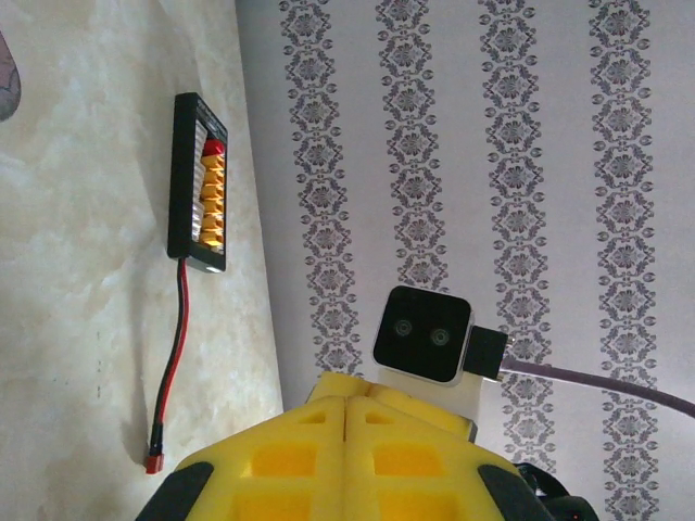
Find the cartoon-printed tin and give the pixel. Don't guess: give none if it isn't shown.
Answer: none
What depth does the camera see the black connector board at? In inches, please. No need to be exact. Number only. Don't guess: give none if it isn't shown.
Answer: 14
